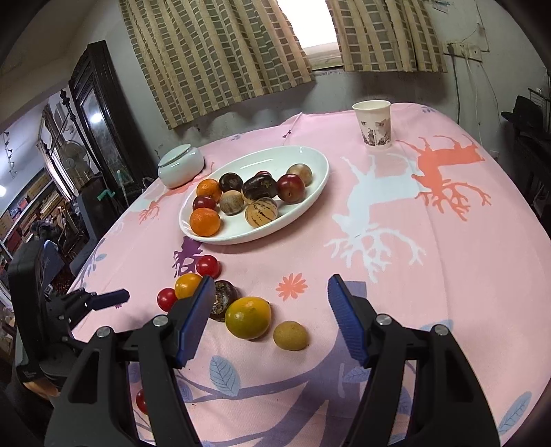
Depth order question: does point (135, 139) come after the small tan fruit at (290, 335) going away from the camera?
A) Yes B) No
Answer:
A
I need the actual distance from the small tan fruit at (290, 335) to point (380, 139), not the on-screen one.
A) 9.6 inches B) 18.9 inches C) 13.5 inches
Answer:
C
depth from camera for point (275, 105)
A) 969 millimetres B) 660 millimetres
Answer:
A
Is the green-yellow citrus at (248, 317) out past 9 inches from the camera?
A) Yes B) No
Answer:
B
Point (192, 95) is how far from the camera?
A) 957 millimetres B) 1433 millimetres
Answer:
A
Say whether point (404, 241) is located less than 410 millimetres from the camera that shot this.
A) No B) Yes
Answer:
B
